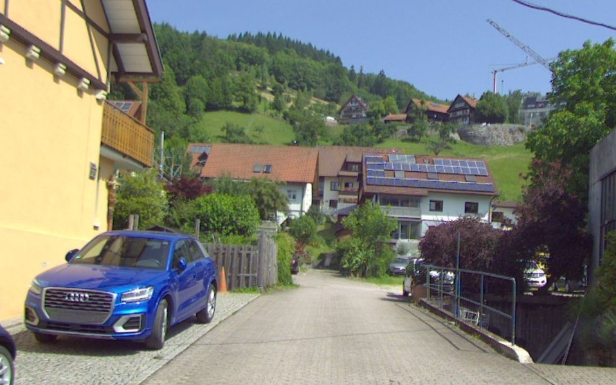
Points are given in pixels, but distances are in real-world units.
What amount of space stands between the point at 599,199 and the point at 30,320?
16505mm

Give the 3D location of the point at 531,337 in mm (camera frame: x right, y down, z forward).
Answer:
(7021, 4370, 19531)

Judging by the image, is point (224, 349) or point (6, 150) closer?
point (224, 349)

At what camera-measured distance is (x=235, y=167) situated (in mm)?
77545

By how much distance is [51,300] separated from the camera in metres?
8.10

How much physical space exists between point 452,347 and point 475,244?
10819mm

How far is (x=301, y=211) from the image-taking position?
75590mm

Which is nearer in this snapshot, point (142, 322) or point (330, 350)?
point (142, 322)

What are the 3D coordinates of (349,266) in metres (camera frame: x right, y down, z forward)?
(2.71, 4.62, 40.95)

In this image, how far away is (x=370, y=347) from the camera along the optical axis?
29.9 ft

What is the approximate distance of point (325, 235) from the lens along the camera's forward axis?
7855 cm

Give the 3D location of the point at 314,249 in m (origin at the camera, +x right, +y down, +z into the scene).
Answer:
(0.72, 5.70, 65.59)

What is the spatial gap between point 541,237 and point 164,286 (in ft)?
44.9

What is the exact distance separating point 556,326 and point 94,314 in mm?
15734

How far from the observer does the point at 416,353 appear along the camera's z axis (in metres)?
8.72

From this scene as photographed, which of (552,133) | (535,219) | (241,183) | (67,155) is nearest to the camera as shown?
(67,155)

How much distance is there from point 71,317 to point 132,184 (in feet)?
67.1

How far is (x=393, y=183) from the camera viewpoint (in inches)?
2781

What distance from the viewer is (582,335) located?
37.5 feet

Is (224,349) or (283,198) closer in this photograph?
(224,349)

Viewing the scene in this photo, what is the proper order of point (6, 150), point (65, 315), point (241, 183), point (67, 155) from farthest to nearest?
point (241, 183) → point (67, 155) → point (6, 150) → point (65, 315)

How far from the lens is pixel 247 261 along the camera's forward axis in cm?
1917

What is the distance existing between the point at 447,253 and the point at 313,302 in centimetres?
535
